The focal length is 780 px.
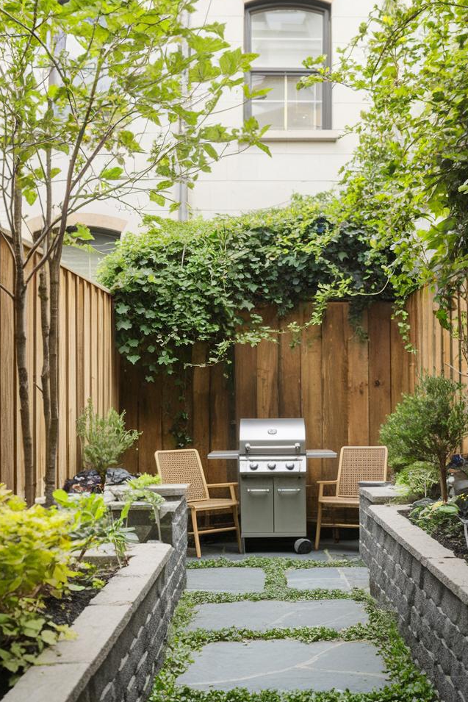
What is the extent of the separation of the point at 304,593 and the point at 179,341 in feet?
9.61

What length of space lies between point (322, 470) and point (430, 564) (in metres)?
4.46

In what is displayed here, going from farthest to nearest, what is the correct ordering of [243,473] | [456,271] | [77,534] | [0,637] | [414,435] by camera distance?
[243,473], [414,435], [456,271], [77,534], [0,637]

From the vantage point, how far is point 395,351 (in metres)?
7.85

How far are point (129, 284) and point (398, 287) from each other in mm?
2578

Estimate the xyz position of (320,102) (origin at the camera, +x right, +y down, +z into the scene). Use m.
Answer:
(0.97, -2.78, 8.73)

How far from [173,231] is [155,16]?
4224 mm

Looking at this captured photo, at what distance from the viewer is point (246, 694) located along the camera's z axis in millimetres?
3453

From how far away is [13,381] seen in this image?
13.7 ft

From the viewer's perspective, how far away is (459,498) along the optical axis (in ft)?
14.6

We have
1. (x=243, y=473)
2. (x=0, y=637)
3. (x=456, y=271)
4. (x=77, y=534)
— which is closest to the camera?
(x=0, y=637)

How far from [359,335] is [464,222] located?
4.16 m

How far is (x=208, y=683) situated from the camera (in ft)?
12.1

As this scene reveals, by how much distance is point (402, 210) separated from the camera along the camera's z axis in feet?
16.1

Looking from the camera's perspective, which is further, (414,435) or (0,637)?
(414,435)

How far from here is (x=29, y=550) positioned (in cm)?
231

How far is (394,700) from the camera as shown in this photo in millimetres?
3393

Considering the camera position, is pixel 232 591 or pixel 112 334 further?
pixel 112 334

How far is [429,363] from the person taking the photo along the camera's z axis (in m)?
7.00

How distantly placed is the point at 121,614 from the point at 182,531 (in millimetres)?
2917

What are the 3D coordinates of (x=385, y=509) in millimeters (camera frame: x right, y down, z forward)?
(1005, 1049, 5155)

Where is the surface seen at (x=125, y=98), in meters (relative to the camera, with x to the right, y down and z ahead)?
(-0.53, -1.24, 3.88)

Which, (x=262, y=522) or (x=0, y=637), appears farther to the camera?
(x=262, y=522)
